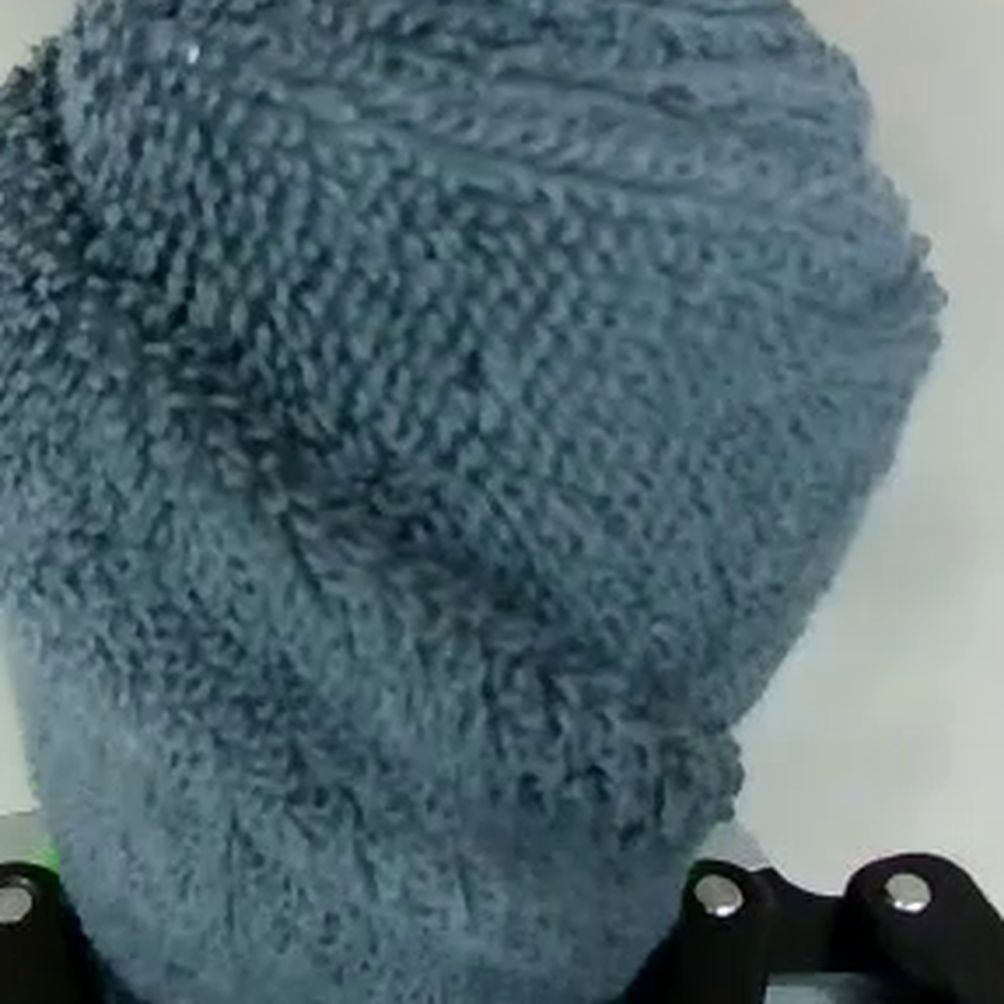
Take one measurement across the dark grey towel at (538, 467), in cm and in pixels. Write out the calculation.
Real size ≈ 7.4 cm
Opposite edges: (9, 649), (939, 331)
Apparent size = √((939 − 9)² + (649 − 331)²) = 983 px
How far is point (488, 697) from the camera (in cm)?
8.6
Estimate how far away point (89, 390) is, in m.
0.082
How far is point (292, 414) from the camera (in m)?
0.082
